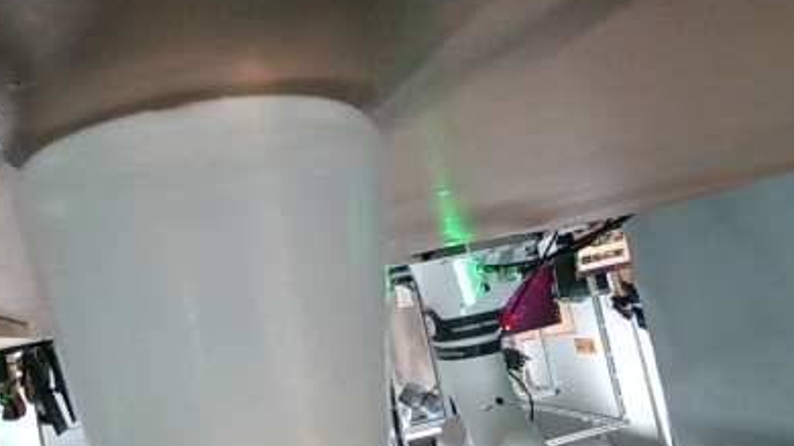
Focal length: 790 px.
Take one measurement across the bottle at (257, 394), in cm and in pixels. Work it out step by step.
Physical size ≈ 5.5 cm
Opposite edges: (74, 406), (387, 387)
Apparent size = √((387 − 74)² + (406 − 387)²) = 314 px
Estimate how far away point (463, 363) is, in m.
1.305
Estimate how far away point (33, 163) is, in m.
0.131
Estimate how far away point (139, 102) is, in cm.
11.9
